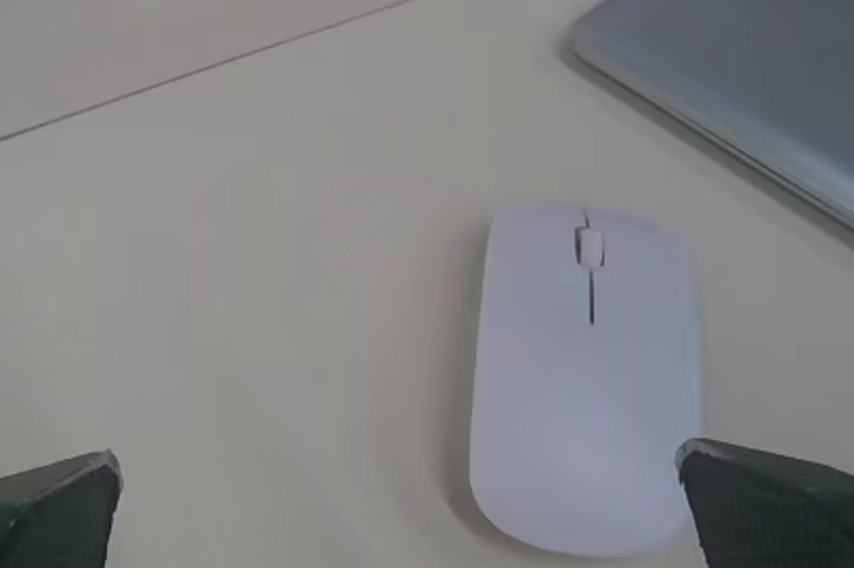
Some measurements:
### What would you say the width of the mouse is? Report lengths in mm.
60 mm

### How far off is the mouse from whoever took this picture? Report lengths in mm.
220 mm

